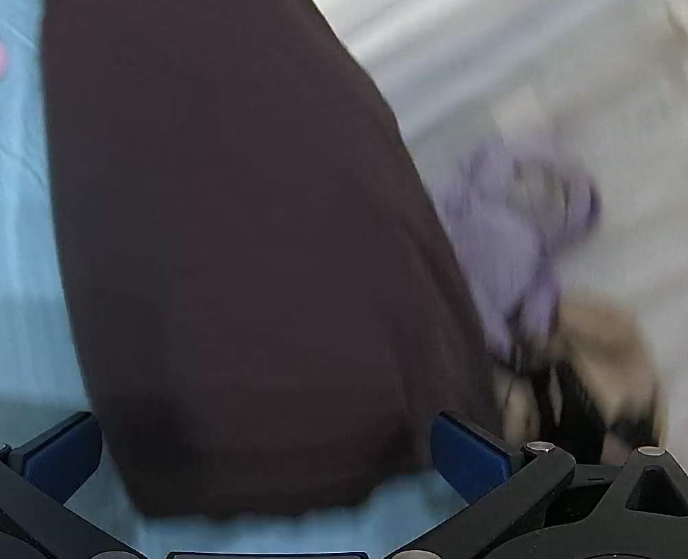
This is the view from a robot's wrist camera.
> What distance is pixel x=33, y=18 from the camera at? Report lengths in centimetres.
26.3 cm.
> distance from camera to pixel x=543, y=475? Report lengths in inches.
3.4 in.
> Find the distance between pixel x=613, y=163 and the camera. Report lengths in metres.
0.692 m.
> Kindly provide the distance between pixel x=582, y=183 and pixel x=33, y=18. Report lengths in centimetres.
67.3 cm.
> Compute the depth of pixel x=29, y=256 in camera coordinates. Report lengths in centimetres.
19.5 cm.
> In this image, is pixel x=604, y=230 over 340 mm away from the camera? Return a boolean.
True
